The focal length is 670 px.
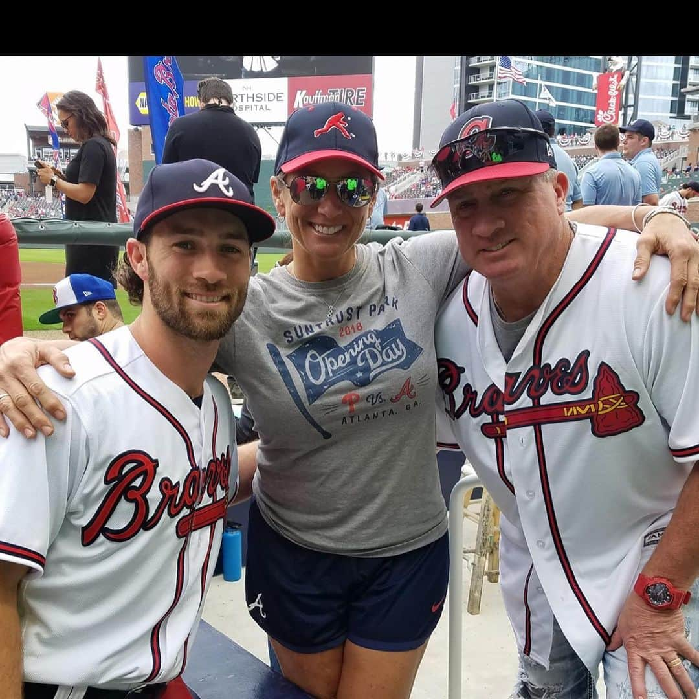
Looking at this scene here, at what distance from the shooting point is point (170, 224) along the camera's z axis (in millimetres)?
1735

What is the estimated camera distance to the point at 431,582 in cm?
218

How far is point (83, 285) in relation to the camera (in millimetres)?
4055

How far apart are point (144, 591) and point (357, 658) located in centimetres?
80

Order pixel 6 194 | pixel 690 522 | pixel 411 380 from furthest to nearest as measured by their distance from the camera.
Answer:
1. pixel 6 194
2. pixel 411 380
3. pixel 690 522

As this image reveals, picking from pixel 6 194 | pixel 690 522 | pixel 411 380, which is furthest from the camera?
pixel 6 194

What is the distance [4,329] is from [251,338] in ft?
5.63

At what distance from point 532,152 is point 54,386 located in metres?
1.38

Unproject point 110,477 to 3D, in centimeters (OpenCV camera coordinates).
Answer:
(-57, 30, 159)

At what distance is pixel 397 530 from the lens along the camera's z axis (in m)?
2.07

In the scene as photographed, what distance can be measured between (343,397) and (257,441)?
1.86ft

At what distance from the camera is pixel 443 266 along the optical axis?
7.26ft

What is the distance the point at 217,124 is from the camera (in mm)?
3268

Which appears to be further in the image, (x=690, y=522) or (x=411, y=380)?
(x=411, y=380)

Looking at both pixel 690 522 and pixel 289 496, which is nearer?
pixel 690 522

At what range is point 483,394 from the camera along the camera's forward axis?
2.06 meters

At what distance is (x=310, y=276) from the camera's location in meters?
2.08

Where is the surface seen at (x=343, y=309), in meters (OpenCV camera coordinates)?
(-0.02, -0.12, 2.04)

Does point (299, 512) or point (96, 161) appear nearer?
point (299, 512)

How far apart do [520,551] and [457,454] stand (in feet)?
8.86

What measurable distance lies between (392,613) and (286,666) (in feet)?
1.57

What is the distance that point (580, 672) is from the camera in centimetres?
207

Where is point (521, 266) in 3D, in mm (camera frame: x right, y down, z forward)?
(475, -229, 1839)
